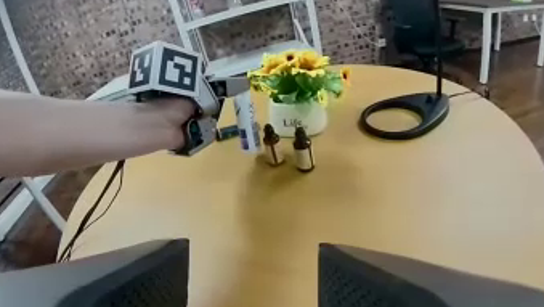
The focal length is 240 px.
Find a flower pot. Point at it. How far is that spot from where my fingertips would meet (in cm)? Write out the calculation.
Where the fingertips would meet: pixel (241, 238), depth ≈ 10.7 cm
Flower pot: pixel (286, 116), depth ≈ 49.5 cm
Ahead = object depth - fingertip depth = 49.5 - 10.7 = 38.8 cm
Right of the fingertips ≈ 6.8 cm
Down from the fingertips ≈ -7.0 cm
Distance = sqrt(ahead^2 + right^2 + down^2) = sqrt(38.8^2 + 6.8^2 + (-7.0)^2) = 40.0 cm
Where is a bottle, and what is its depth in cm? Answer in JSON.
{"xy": [304, 147], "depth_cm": 38.7}
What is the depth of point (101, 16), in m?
2.19
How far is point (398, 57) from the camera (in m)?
2.48
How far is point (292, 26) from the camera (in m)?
2.33
